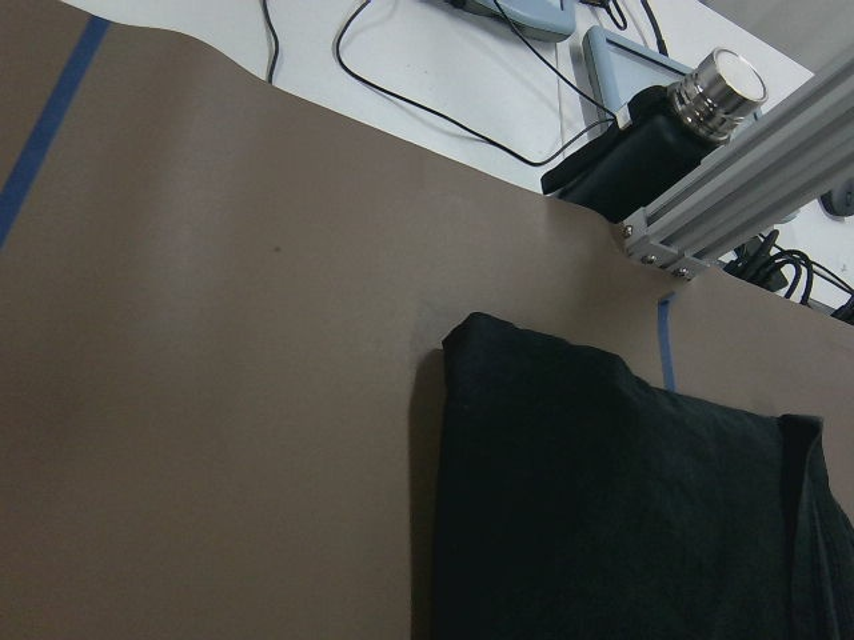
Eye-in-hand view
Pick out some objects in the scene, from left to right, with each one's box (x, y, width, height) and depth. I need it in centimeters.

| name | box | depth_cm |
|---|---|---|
| black folded cloth | [432, 313, 422, 327] | 32.9 |
| black cylindrical device | [542, 48, 225, 175] | 40.7 |
| gray electronic device | [583, 27, 110, 85] | 72.6 |

